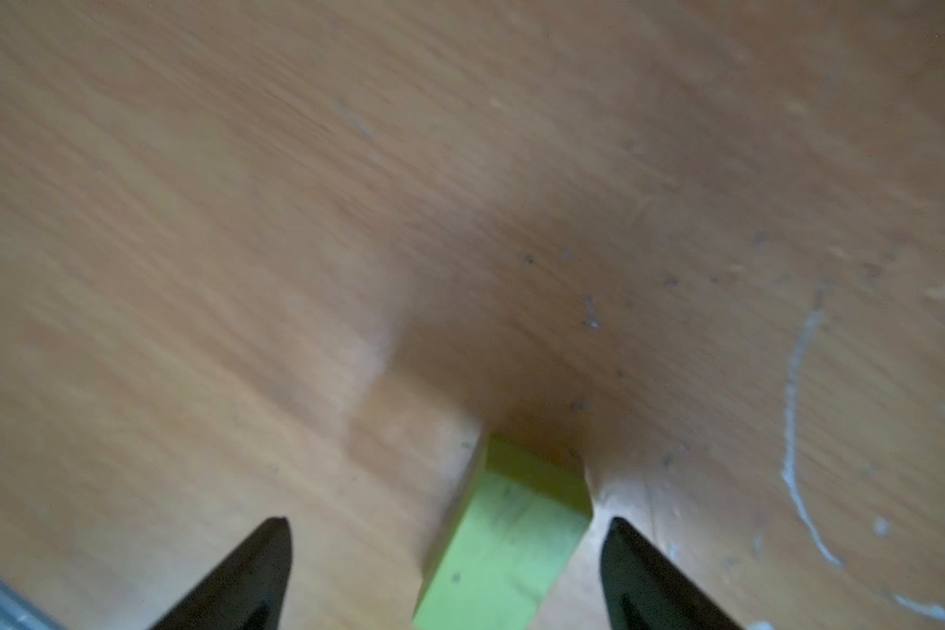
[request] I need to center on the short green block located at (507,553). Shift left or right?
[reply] right
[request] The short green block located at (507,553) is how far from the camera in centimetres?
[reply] approximately 9.8 centimetres
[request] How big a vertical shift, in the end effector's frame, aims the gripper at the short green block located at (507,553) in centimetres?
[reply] 0.6 centimetres down
